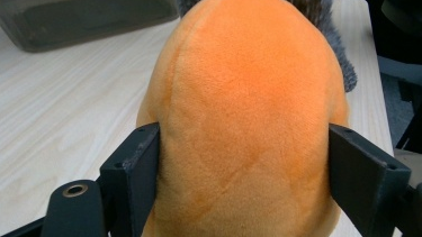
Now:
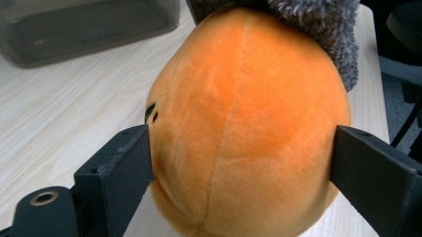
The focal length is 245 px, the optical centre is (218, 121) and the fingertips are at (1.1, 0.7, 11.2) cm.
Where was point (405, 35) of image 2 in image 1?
[399, 17]
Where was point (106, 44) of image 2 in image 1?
[110, 31]
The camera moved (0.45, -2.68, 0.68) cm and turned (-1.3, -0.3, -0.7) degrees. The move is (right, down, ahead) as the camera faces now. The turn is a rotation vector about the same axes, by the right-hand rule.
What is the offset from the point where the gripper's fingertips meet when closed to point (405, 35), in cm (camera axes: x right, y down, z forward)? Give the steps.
In image 1: (399, 17)
Lens distortion: small
Corrected for the turn = (399, 17) rotated by (1.3, 0.3, 0.7) degrees = (404, 12)
Disparity in y = 12 - 35 = -23 px
Pixels from centre = 12 - 121 = -109 px
Depth = (focal length · move down - pixels from centre · move ahead) / disparity = (245 · (-2.68) - (-109) · 0.68) / (-23) = (-656.6 - (-74.12)) / (-23) = -582.48 / (-23) = 25.3 cm
Right of the camera ≈ 19.6 cm
Down from the camera ≈ -9.1 cm
Offset = (right, down, depth) - fingertips = (19.6, -9.1, 25.3) - (1.1, 0.7, 11.2) = (18.5, -9.8, 14.1) cm
Between the fingers? no
